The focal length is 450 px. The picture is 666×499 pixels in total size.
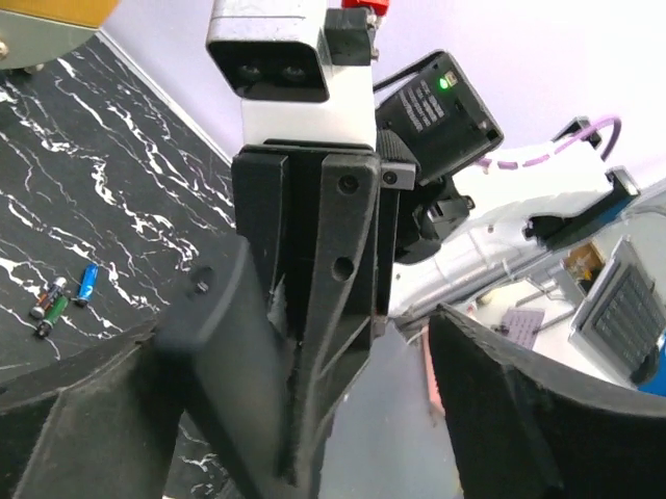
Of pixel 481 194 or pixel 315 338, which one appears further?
pixel 481 194

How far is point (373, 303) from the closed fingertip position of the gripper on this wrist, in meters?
0.062

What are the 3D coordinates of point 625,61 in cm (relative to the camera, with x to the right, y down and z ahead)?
(42.6, -27.3, 66.4)

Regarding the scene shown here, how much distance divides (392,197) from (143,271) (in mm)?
372

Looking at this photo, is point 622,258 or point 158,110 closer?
point 158,110

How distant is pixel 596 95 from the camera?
2.281ft

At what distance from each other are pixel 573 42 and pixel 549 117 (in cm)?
11.3

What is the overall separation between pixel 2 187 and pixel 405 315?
2.091 ft

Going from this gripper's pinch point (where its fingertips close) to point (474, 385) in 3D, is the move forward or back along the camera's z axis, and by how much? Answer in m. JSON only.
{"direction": "back", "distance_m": 0.045}

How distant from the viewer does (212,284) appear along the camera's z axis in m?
0.102

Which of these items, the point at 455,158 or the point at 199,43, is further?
the point at 199,43

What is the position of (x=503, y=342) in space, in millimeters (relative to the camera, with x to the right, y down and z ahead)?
(40, 22, 107)

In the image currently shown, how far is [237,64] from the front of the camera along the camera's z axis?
6.50 inches

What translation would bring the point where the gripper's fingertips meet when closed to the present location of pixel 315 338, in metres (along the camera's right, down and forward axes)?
(0.001, 0.014, 0.018)

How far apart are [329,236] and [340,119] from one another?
0.048 meters

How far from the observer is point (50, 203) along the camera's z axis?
1.436 feet

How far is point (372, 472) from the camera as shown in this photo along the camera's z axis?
2.019 feet

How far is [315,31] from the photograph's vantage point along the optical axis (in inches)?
5.93

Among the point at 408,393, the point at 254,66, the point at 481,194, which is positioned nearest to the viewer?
the point at 254,66

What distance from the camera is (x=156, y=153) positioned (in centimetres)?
61.0

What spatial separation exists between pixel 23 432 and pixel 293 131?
0.494ft

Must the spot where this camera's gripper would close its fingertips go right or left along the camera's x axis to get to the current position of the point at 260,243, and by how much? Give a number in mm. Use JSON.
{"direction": "left", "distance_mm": 22}

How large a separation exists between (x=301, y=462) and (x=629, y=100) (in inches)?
30.38

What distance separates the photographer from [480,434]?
9.9 cm

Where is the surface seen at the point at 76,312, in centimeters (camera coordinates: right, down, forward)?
(-23.4, 5.8, 40.0)

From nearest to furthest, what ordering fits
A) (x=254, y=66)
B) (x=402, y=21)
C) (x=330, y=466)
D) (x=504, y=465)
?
(x=504, y=465), (x=254, y=66), (x=330, y=466), (x=402, y=21)

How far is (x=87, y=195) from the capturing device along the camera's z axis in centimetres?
48.0
